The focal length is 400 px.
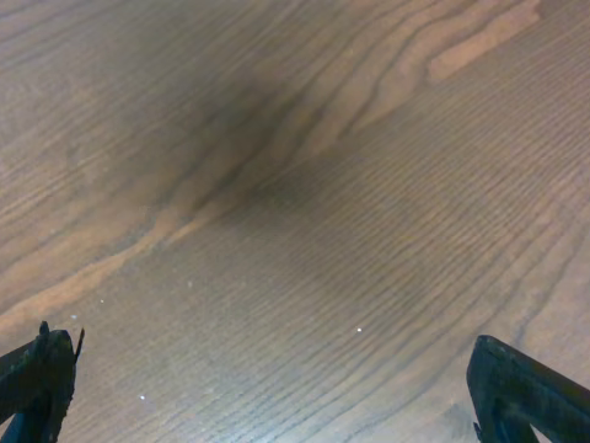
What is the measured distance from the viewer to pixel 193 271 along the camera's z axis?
264 mm

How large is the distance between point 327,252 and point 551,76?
20.9 cm

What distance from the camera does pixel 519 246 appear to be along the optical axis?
27.0 cm

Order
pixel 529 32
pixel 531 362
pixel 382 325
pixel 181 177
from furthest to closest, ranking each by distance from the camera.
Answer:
pixel 529 32 → pixel 181 177 → pixel 382 325 → pixel 531 362

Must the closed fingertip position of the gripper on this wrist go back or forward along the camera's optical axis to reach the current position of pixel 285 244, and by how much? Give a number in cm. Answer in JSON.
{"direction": "forward", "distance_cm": 17.4}

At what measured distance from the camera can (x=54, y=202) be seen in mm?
274

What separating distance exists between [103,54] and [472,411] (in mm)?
359

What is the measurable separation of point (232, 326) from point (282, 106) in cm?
15.9

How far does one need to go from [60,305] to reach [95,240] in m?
0.048

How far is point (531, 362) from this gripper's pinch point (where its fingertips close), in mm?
55

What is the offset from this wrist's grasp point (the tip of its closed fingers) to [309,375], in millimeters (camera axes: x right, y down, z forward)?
(15, 62, 156)

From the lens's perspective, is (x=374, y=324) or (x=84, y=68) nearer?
(x=374, y=324)

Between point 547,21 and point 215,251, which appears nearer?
point 215,251

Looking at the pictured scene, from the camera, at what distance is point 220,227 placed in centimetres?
27.1

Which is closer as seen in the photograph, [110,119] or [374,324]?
[374,324]

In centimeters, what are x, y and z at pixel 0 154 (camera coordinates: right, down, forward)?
(-21.9, -5.0, 28.1)

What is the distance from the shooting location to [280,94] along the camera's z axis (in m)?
0.294

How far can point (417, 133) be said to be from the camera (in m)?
0.288

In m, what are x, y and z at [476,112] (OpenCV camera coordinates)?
(0.129, -0.078, 0.292)

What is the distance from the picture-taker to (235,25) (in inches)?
12.09

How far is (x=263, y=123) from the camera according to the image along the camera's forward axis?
28.9 centimetres

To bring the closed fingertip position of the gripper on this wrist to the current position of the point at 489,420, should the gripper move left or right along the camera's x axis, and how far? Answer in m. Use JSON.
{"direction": "right", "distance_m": 0.049}

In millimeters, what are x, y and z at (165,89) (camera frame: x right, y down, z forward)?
(-98, -100, 294)

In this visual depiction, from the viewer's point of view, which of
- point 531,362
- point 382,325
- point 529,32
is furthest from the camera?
point 529,32

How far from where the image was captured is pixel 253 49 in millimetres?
302

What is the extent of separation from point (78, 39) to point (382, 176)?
0.852 ft

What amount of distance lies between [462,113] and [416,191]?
0.226 ft
